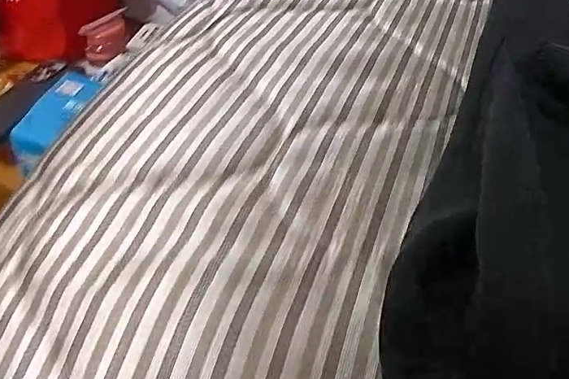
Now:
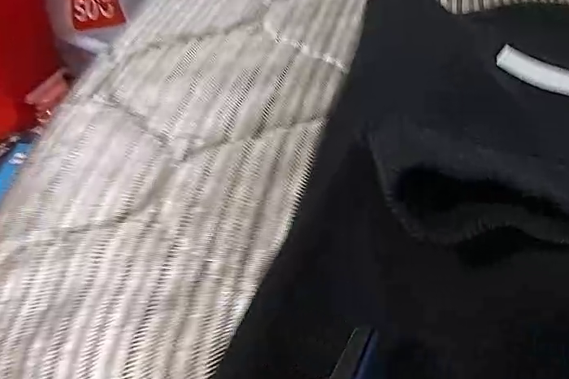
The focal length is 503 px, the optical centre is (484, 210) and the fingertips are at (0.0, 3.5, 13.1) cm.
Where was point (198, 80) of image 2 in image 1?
[308, 53]
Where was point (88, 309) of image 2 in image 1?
[177, 268]
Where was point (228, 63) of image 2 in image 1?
[339, 44]
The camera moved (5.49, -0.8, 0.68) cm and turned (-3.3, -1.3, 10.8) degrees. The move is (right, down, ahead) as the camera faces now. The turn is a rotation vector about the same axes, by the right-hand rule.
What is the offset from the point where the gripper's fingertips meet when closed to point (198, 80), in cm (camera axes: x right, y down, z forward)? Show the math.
Match in image 1: (308, 53)
Lens distortion: too large to triangulate
Depth ≈ 23.8 cm
Right of the camera ≈ -15.8 cm
Down from the camera ≈ -7.1 cm
Offset = (right, down, depth) - fingertips = (-15.8, -7.1, 23.8) - (0.0, 3.5, 13.1) = (-15.8, -10.6, 10.7) cm
Between the fingers? no
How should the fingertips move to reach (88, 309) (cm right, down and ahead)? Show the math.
Match in image 1: (177, 268)
Lens distortion: too large to triangulate
Depth ≈ 14.6 cm
Right of the camera ≈ -15.3 cm
Down from the camera ≈ 3.8 cm
Offset = (right, down, depth) - fingertips = (-15.3, 3.8, 14.6) - (0.0, 3.5, 13.1) = (-15.3, 0.3, 1.5) cm
Between the fingers? no
